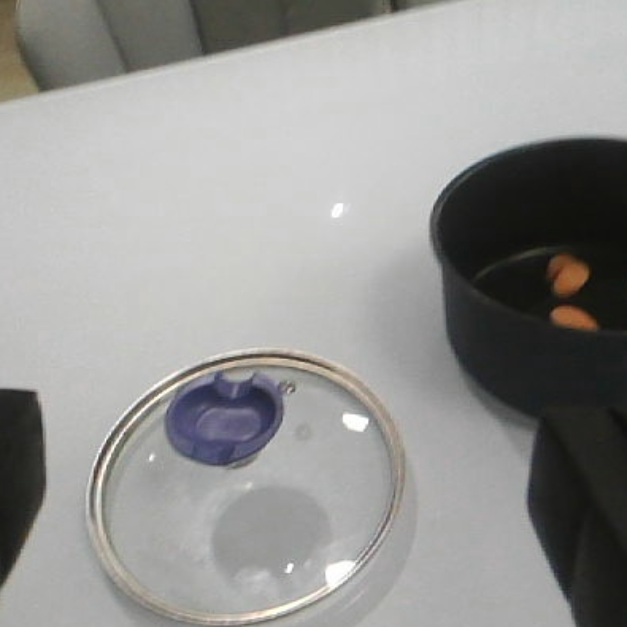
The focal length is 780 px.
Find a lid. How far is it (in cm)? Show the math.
Position in the image: (245, 491)
Edges: (97, 552), (392, 423)
Size in the image = sqrt((392 - 97)^2 + (552 - 423)^2) = 322 px
Physical size ≈ 16.9 cm
Depth = focal length * physical size / size in the image = 780 * 16.9 / 322 = 40.9 cm
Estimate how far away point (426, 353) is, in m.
0.470
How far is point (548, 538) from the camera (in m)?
0.098
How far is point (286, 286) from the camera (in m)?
0.540
